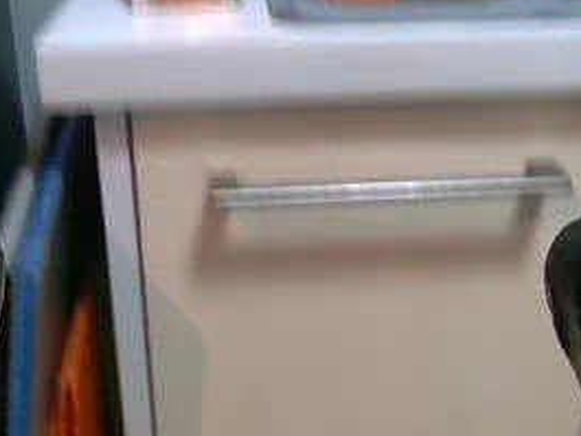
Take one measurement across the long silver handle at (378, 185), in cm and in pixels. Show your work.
Real span ≈ 21.2 cm
Edge pixels: (211, 193), (570, 178)
Apparent span = sqrt((570 - 211)^2 + (193 - 178)^2) = 359 px
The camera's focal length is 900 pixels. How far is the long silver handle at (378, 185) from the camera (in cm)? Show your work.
Depth = focal length * real span / apparent span = 900 * 21.2 / 359 = 53.1 cm
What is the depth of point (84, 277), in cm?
57.9
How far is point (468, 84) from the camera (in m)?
0.500
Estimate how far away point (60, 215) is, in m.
0.502
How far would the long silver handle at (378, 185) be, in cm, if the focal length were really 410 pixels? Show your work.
Depth = focal length * real span / apparent span = 410 * 21.2 / 359 = 24.2 cm
